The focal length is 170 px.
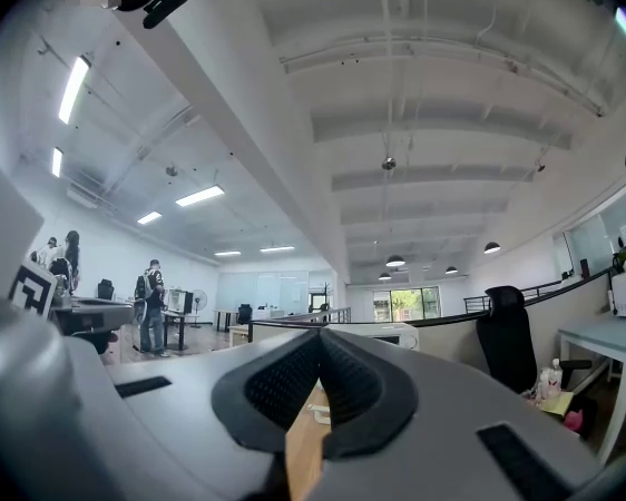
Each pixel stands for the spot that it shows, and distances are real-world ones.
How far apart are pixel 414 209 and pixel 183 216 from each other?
7.09 m

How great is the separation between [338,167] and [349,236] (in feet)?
9.06

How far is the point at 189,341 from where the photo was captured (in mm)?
3341

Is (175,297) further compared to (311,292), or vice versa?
(311,292)

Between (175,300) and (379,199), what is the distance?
5133 mm

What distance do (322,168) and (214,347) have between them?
4442 mm

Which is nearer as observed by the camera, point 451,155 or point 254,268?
point 451,155

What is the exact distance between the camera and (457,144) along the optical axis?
84.86 inches

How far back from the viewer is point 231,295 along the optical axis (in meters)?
5.94

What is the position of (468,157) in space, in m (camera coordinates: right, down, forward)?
(3.122, -1.888, 2.362)

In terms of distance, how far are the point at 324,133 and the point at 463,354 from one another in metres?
3.02

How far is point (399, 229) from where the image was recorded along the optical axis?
4.95 m

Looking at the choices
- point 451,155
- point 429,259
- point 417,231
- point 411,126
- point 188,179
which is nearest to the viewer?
point 411,126

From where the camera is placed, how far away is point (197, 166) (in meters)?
2.86

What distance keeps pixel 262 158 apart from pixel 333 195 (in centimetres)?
291.7

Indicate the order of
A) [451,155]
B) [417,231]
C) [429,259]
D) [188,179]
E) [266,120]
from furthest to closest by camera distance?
[429,259] > [417,231] > [188,179] > [451,155] > [266,120]

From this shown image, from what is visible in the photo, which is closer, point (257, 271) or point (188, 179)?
point (188, 179)

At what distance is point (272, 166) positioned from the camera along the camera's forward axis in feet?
4.10

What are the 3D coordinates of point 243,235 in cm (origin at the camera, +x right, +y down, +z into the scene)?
(-266.9, -57.1, 621.2)

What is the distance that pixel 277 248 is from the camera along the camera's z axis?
5295 millimetres

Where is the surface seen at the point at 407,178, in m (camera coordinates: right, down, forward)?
(2.018, -1.553, 3.159)

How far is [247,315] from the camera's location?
5522 millimetres

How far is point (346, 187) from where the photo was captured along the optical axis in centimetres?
351.5
